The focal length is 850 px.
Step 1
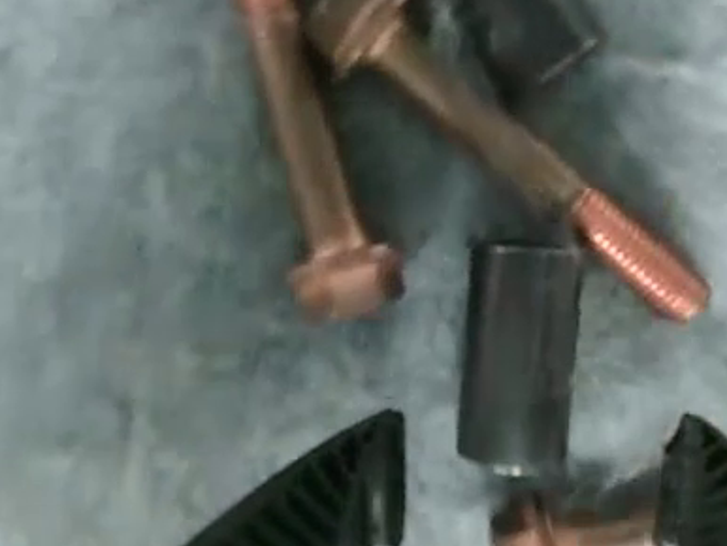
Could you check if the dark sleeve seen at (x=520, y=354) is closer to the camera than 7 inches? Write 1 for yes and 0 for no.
1
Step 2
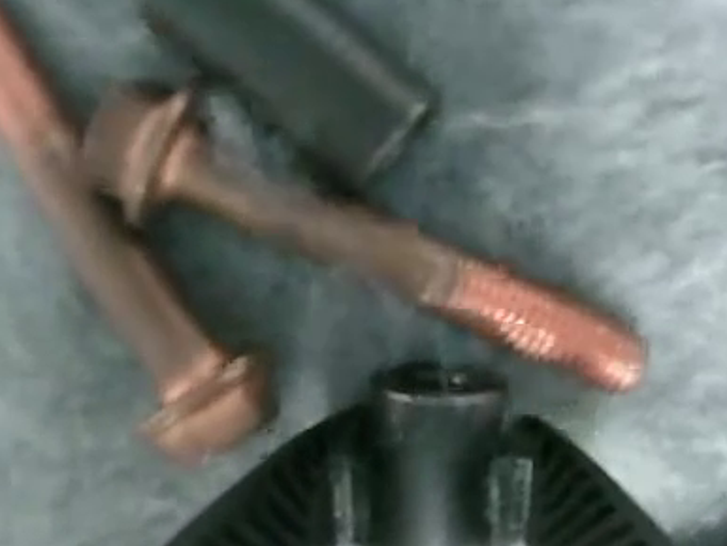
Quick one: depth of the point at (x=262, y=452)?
4.9 inches.
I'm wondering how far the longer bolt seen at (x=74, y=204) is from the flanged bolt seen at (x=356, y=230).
1.5 inches.
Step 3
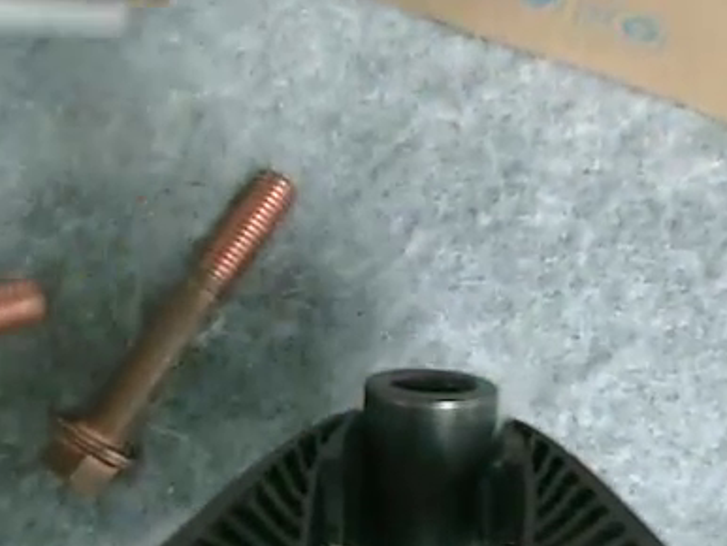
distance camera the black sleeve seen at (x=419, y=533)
4.4 inches.
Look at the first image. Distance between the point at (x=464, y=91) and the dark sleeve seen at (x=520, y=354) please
1.6 inches.
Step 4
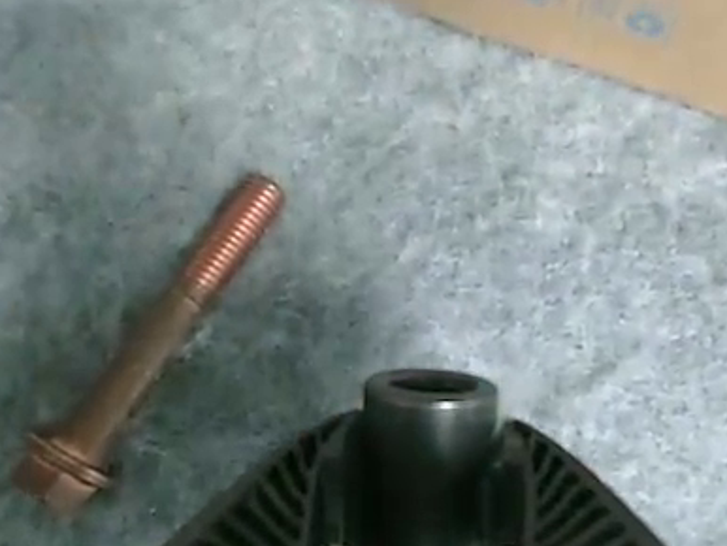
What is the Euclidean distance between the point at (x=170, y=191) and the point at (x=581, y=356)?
3.7 inches.
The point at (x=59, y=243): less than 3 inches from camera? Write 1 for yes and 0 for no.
0
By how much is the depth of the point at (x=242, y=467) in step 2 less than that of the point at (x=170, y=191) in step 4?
2.4 inches.
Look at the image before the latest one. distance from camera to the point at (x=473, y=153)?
7.5 inches.
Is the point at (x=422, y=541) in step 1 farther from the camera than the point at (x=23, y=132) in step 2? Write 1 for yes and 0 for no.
1
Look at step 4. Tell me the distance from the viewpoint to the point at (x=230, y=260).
6.9 inches.
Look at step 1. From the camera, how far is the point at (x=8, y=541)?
5.8 inches.
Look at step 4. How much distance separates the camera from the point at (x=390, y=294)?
6.9 inches.
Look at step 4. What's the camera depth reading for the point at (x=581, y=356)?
6.7 inches.
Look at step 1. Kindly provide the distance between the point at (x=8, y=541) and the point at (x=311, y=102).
3.4 inches.
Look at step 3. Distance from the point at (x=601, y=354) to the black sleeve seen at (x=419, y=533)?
3.2 inches.
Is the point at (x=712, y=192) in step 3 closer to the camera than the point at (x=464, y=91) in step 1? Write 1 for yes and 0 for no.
0
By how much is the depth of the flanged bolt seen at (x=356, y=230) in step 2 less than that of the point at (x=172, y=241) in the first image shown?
1.1 inches.
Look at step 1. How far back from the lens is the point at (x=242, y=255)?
5.5 inches.
